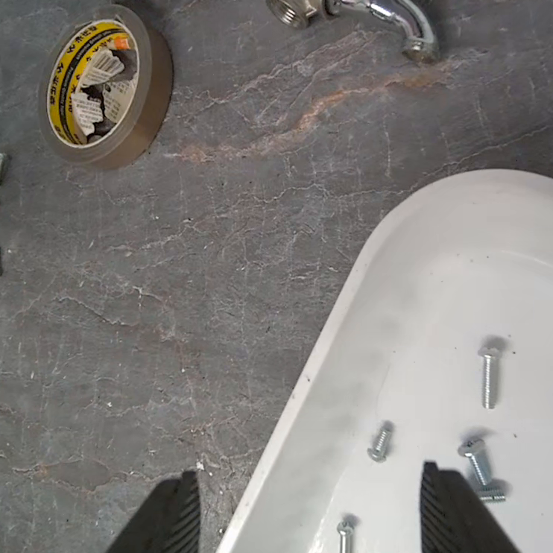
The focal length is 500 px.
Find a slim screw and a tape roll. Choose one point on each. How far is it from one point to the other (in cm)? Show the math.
Slim screw: at (346, 527), depth ≈ 22.8 cm
Tape roll: at (118, 33), depth ≈ 33.3 cm
Gap across the image ≈ 28.6 cm
Depth gap = 33.3 - 22.8 = 10.5 cm
Straight-line distance = √(gap across the image² + depth gap²) = √(28.6² + 10.5²) = 30.5 cm
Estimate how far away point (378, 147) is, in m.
0.257
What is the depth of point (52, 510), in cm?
30.7
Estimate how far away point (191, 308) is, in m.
0.289
